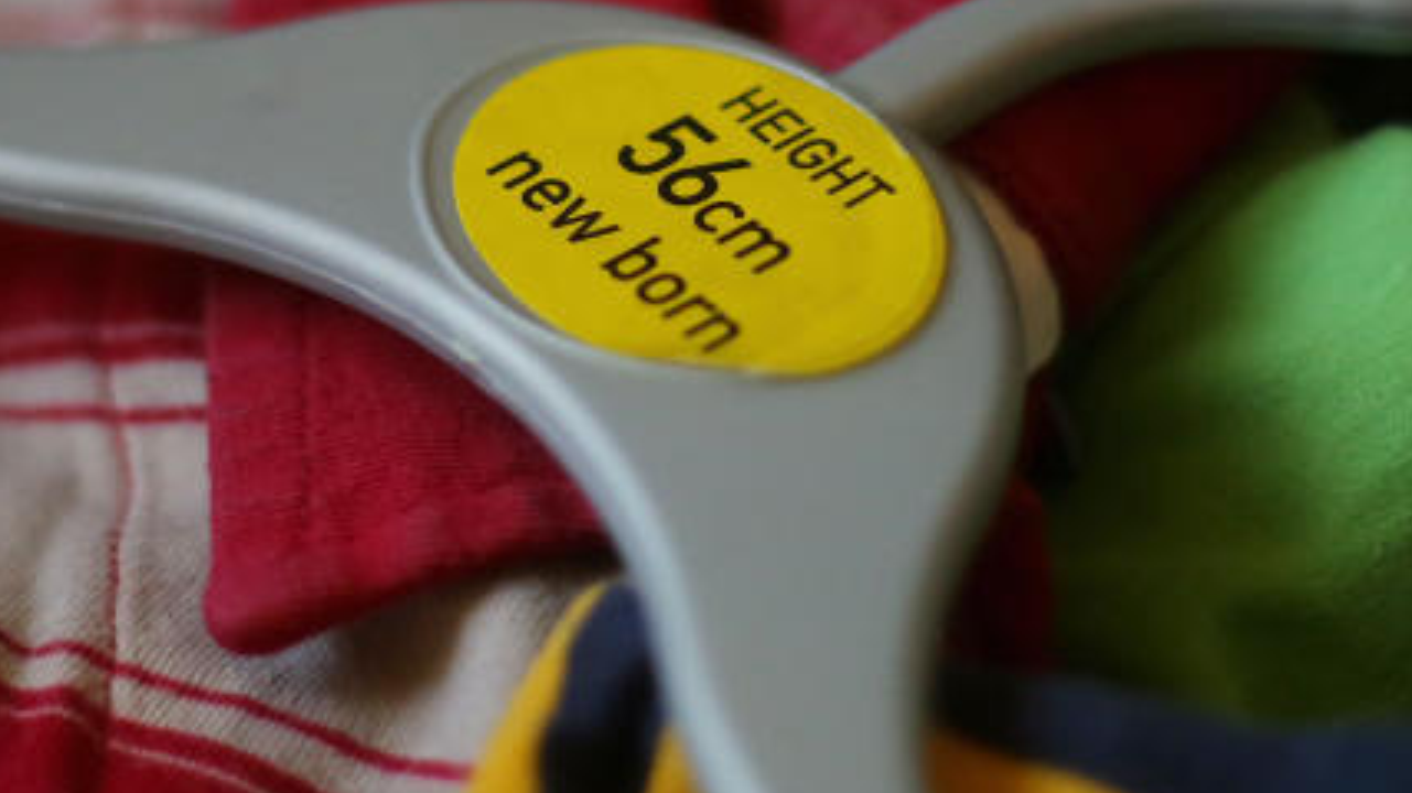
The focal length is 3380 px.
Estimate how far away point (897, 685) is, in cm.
21.5
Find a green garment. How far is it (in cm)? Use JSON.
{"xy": [1301, 431], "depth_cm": 24.8}
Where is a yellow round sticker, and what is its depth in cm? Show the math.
Position in the image: (699, 213)
Opposite edges: (454, 153), (944, 265)
Span in the image = sqrt((944 - 454)^2 + (265 - 153)^2) = 503 px
True span ≈ 3.6 cm
Distance = focal length * true span / span in the image = 3380 * 3.6 / 503 = 24.2 cm
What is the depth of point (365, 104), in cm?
25.5
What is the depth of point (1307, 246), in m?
0.257
